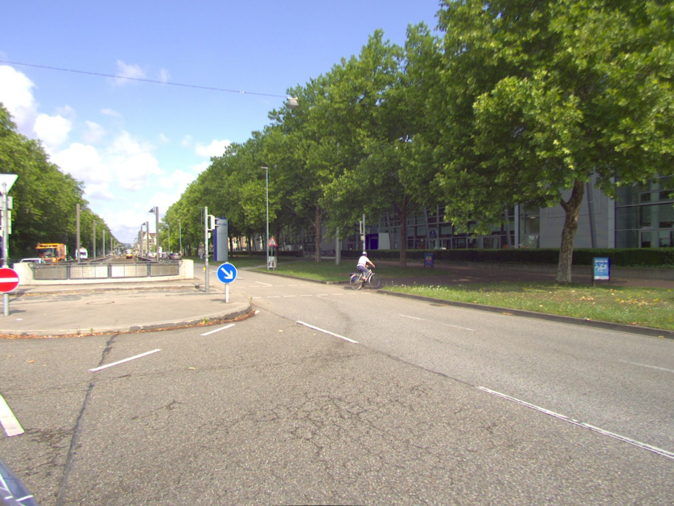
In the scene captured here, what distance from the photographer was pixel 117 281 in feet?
62.3

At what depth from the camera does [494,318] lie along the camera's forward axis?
13373 mm

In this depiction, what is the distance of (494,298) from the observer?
1684 centimetres

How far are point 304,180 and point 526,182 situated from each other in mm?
25011

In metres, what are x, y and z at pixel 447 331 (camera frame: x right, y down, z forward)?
(2.79, 1.93, 10.75)

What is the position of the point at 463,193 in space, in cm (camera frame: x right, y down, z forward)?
(551, -251, 1854)

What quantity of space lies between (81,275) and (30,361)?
42.8 ft

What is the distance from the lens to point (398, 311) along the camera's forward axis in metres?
14.5

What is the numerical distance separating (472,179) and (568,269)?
13015 millimetres

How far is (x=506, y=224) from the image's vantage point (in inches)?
617

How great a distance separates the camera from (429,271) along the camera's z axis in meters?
33.4

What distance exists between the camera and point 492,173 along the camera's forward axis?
16535 mm

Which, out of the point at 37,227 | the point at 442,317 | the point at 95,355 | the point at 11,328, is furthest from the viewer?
the point at 37,227

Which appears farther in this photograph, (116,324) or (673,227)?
(673,227)

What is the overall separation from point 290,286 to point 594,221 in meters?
28.9

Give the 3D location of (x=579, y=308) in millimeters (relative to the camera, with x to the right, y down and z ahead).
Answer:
(8062, 1778, 14295)

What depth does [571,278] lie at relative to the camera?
26660mm

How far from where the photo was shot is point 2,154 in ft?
91.7

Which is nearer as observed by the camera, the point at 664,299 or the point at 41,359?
the point at 41,359

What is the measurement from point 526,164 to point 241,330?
1314 centimetres

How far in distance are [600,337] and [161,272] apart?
57.8 ft

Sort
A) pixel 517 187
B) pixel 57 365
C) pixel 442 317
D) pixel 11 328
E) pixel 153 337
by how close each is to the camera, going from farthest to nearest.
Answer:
1. pixel 517 187
2. pixel 442 317
3. pixel 11 328
4. pixel 153 337
5. pixel 57 365

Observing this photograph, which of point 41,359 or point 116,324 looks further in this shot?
point 116,324
